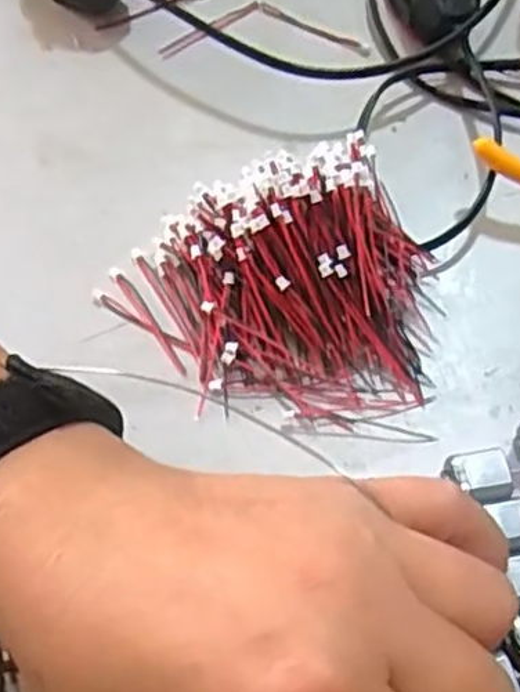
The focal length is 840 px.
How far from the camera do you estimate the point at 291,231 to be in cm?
32.8

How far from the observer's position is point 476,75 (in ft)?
1.296

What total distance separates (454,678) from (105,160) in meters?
0.297

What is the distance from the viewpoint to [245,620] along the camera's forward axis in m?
0.160

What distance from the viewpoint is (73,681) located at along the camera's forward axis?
0.558 ft

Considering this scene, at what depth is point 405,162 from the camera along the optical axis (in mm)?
384

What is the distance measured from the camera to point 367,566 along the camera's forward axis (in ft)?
0.567

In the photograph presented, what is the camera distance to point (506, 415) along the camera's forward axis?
318 mm

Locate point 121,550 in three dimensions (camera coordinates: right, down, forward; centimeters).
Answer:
(-3.0, 4.4, 17.9)

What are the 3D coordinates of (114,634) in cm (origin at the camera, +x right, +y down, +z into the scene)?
(-2.9, 5.9, 16.6)

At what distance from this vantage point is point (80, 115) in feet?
1.352

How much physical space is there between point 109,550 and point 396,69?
0.274m

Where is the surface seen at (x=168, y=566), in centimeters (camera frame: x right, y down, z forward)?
(-1.9, 4.7, 17.4)

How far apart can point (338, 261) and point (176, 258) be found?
0.074 metres

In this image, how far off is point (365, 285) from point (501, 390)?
6.7 cm

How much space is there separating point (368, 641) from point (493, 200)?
0.249 metres

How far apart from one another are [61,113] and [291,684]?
32.8 centimetres

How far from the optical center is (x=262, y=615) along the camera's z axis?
16.0cm
